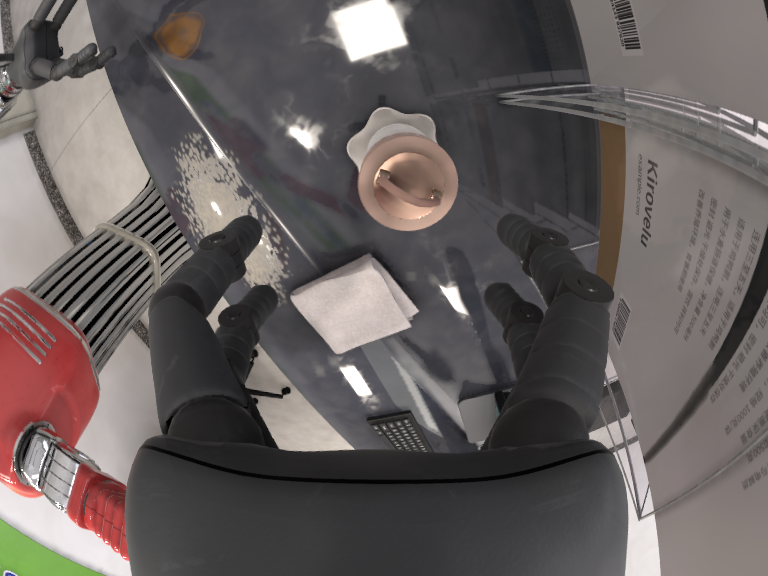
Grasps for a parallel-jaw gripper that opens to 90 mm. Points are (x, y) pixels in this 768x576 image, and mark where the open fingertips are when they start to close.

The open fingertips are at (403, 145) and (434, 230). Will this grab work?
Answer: Yes

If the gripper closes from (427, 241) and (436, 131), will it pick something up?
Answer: Yes

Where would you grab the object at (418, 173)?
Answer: [[402, 126], [438, 235]]

